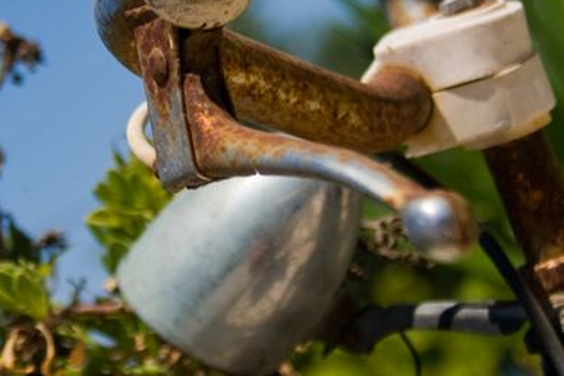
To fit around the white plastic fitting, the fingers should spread 6 centimeters.
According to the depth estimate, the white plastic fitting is 67 centimeters from the camera.
